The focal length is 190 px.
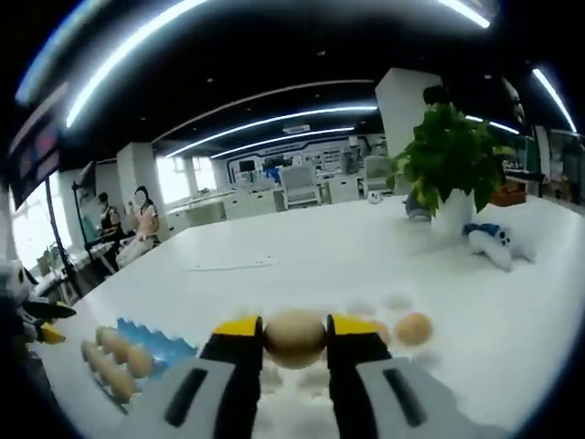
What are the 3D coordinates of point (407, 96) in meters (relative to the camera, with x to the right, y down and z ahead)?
(1.753, -2.022, 2.103)

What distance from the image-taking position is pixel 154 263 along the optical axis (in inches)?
22.96

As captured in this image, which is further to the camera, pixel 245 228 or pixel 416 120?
pixel 416 120

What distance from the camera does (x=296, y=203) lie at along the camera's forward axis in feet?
8.484

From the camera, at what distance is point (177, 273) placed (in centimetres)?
48.0

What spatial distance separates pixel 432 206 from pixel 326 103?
485.1 centimetres

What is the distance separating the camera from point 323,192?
2689 millimetres

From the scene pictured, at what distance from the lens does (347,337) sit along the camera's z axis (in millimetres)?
79

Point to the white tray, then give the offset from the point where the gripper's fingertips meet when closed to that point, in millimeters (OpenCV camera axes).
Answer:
(313, 382), offset (6, 87, 3)

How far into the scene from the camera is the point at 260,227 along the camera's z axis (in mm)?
815

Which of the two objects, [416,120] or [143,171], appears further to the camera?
[143,171]

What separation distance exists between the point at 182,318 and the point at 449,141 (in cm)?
66.4

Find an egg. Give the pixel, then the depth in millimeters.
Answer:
(294, 337), 89 millimeters

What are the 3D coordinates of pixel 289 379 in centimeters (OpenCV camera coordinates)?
(-0.5, 14.5, 13.9)

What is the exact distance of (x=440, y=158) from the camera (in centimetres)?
31.2

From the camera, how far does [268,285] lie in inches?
14.48

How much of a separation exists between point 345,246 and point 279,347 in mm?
412

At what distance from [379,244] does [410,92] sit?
3.142 meters

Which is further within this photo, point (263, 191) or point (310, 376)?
point (263, 191)
